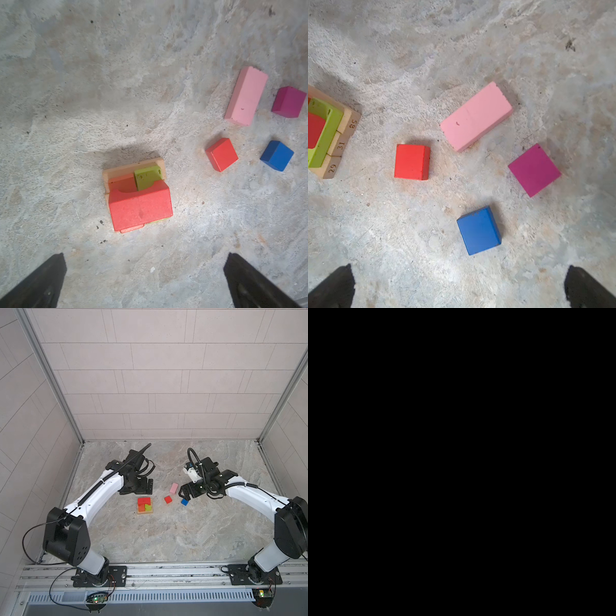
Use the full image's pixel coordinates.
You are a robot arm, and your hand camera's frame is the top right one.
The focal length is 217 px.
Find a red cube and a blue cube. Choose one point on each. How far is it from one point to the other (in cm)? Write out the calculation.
Red cube: at (412, 162), depth ≈ 20.0 cm
Blue cube: at (479, 231), depth ≈ 18.2 cm
Offset across the image ≈ 8.0 cm
Depth offset = 20.0 − 18.2 = 1.8 cm
Distance = √(offset across the image² + depth offset²) = √(8.0² + 1.8²) = 8.2 cm
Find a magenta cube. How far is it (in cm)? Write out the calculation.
Pixel: (534, 169)
Opposite edges: (519, 181), (550, 158)
Size in pixels = √((550 − 519)² + (181 − 158)²) = 39 px
True size ≈ 2.9 cm
Depth = focal length × true size ÷ size in pixels = 217 × 2.9 ÷ 39 = 16.1 cm
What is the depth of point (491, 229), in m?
0.179
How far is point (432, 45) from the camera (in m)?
0.216
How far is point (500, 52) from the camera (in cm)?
19.9
